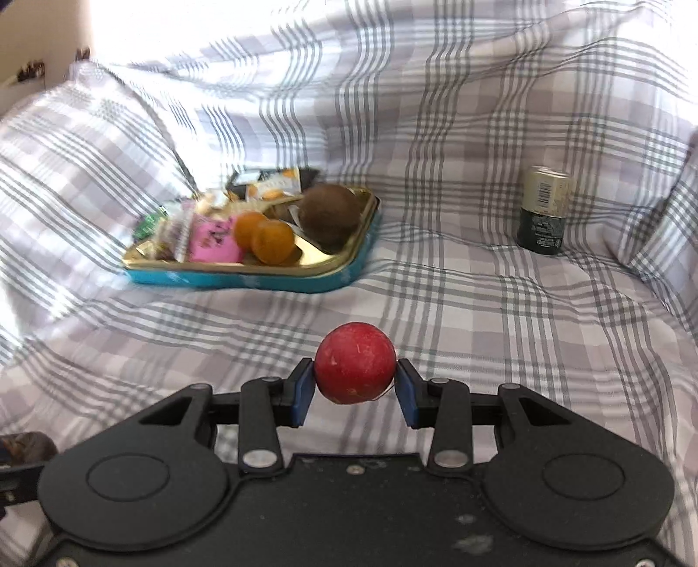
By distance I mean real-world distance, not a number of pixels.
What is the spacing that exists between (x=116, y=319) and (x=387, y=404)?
289 millimetres

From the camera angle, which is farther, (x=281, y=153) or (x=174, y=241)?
(x=281, y=153)

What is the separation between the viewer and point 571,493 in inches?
1.55

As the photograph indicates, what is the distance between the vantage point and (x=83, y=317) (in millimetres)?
272

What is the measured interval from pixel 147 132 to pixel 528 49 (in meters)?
0.554

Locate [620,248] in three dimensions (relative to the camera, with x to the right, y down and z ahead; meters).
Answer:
(0.317, -0.046, 0.296)

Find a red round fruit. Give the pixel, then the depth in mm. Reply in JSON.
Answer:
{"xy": [354, 362], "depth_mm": 126}

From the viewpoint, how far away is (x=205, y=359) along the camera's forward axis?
0.768ft

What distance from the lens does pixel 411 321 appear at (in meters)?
0.256

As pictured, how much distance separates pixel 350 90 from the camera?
31.7cm

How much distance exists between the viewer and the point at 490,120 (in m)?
0.319

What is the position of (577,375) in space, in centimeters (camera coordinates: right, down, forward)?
(16.2, 6.5, 19.2)

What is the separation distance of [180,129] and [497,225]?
1.683 ft

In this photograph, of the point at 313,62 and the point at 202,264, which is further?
the point at 313,62

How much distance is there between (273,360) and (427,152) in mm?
303

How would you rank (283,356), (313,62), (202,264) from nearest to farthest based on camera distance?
(283,356)
(202,264)
(313,62)

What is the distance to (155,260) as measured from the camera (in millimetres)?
314

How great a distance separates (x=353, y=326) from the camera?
0.460 feet

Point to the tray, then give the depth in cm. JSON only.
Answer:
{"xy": [262, 275], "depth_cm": 28.2}
